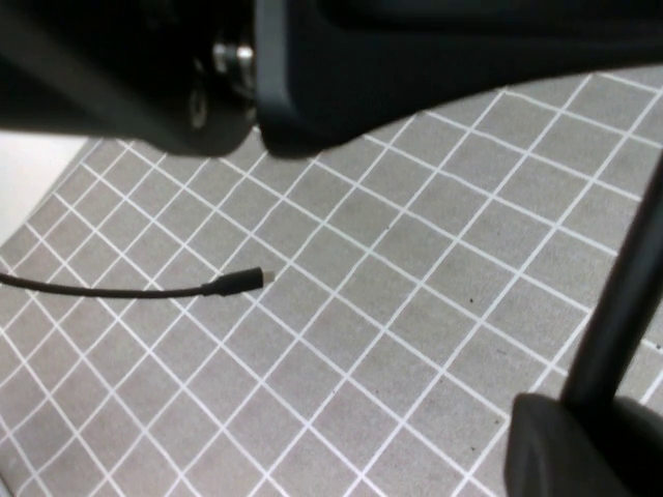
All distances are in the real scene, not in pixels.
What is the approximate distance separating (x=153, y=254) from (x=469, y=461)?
0.332 meters

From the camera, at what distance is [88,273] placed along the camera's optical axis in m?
0.578

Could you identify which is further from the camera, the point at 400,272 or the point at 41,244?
the point at 41,244

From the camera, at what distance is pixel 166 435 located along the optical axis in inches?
17.72

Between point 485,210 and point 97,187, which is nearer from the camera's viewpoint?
point 485,210

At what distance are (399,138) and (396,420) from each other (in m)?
0.252

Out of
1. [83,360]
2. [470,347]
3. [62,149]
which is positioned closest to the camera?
[470,347]

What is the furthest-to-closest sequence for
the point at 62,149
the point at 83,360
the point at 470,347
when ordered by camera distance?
the point at 62,149 > the point at 83,360 > the point at 470,347

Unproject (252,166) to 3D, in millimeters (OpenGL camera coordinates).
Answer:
(-72, 89, -584)

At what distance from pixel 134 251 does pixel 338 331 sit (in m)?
0.228

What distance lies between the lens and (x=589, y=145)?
463 millimetres

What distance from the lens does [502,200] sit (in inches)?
18.52

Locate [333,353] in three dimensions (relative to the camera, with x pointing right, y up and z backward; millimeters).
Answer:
(2, -65, -445)

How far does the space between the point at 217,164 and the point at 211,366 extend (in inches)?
8.51

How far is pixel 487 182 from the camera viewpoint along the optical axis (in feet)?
1.586

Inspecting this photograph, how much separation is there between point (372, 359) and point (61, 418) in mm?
250

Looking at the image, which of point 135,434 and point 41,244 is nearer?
point 135,434

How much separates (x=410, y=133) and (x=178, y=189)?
0.743ft

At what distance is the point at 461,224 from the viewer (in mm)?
473

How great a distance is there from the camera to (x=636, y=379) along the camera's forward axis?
1.206 feet

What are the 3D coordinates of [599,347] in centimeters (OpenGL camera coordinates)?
(4.4, -1.4, -10.3)

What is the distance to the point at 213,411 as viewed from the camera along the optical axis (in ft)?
1.470

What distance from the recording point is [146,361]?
1.634 ft
